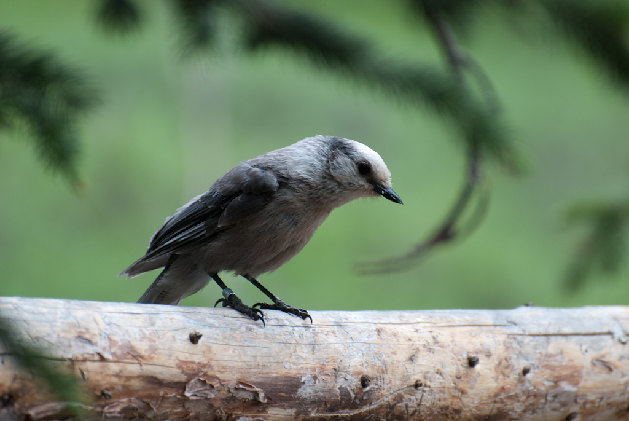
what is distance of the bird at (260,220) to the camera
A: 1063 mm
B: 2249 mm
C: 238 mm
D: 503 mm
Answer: D: 503 mm
